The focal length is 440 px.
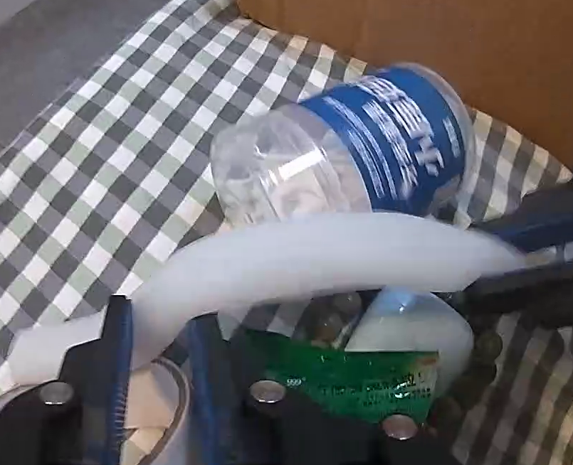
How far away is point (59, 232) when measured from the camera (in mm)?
160

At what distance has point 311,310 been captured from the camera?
0.166m

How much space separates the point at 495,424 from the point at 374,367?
0.266ft

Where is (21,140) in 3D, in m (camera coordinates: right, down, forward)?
(-0.119, -0.042, 0.169)

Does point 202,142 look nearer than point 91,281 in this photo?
No

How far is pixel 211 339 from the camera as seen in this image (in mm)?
101

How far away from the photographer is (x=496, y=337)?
166 millimetres

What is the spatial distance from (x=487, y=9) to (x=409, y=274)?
5.74 inches

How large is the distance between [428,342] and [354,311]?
3.5 centimetres

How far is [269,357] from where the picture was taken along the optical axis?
0.454 feet

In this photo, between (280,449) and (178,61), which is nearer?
(280,449)

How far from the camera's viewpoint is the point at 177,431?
8.8 centimetres

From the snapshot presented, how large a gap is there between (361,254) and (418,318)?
5.2 cm

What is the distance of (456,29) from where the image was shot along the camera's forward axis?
0.191 meters

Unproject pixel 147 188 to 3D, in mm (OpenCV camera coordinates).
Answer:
(-57, -18, 173)

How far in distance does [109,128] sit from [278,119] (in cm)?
8.7

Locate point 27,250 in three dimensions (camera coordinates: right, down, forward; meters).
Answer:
(-0.103, 0.009, 0.154)

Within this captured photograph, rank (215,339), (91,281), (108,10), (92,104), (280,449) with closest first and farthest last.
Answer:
1. (280,449)
2. (215,339)
3. (91,281)
4. (92,104)
5. (108,10)

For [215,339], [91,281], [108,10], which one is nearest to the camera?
[215,339]

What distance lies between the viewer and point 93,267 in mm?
157

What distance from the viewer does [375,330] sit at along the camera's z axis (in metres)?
0.148

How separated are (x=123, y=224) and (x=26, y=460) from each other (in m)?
0.121

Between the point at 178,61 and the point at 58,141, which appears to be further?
the point at 178,61
